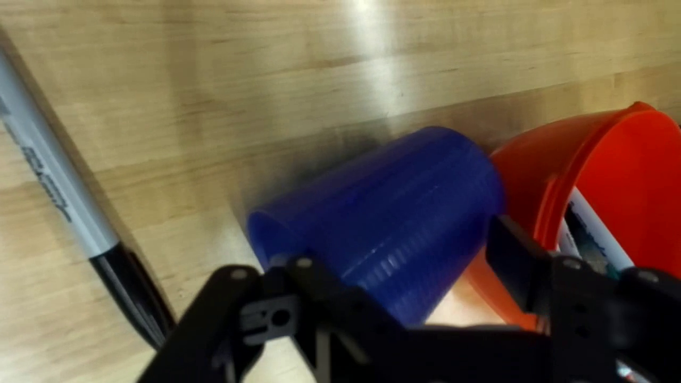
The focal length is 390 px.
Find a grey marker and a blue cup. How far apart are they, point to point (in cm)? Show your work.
Grey marker: at (117, 265), depth: about 14.8 cm
Blue cup: at (389, 217), depth: about 14.5 cm
Gap across the image: about 10.4 cm
Depth gap = 14.8 - 14.5 = 0.3 cm
Total distance = sqrt(gap across the image^2 + depth gap^2) = sqrt(10.4^2 + 0.3^2) = 10.4 cm
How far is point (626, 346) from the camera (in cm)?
11.4
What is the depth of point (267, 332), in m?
0.114
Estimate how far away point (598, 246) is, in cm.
21.8
